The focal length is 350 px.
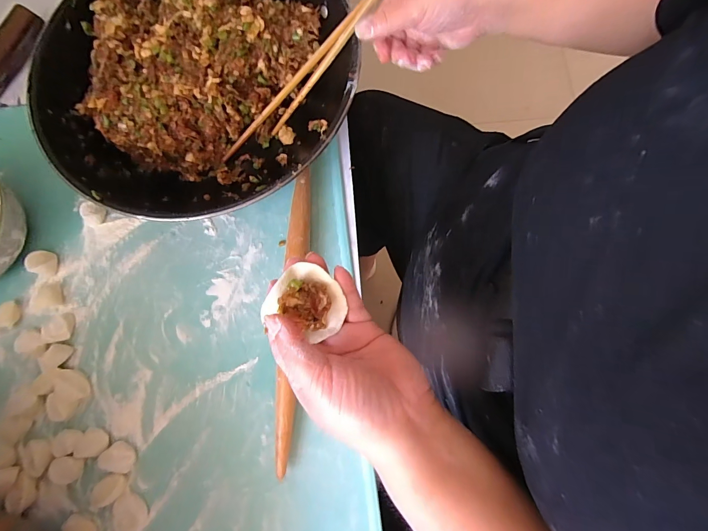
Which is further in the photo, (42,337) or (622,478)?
(42,337)

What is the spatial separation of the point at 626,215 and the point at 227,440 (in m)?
0.366

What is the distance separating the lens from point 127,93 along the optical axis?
35.0 cm

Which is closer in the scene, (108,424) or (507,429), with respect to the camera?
(507,429)

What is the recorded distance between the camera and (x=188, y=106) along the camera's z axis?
0.362 metres

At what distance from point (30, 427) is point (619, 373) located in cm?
47.4

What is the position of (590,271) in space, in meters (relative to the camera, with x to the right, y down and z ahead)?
(0.111, 0.003, 0.165)

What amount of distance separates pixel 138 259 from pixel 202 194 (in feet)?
0.334

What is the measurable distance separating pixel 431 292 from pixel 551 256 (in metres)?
0.145

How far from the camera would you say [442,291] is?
1.029 feet

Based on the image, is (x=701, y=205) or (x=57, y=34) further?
(x=57, y=34)

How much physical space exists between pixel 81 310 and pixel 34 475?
0.517ft

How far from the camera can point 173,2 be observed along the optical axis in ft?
1.171

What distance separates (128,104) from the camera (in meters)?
0.348

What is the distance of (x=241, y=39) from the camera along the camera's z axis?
0.355 meters

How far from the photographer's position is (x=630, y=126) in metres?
0.165

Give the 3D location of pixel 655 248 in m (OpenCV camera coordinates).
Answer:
(0.126, -0.007, 0.146)

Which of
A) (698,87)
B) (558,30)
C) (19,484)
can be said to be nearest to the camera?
(698,87)

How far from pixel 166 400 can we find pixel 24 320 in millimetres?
183

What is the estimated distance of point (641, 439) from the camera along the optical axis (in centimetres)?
13.5

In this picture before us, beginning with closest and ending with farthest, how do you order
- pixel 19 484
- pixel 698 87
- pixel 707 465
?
pixel 707 465 < pixel 698 87 < pixel 19 484

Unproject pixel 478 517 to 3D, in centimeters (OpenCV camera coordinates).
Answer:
(6.8, 13.8, 19.2)

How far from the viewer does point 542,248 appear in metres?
0.191
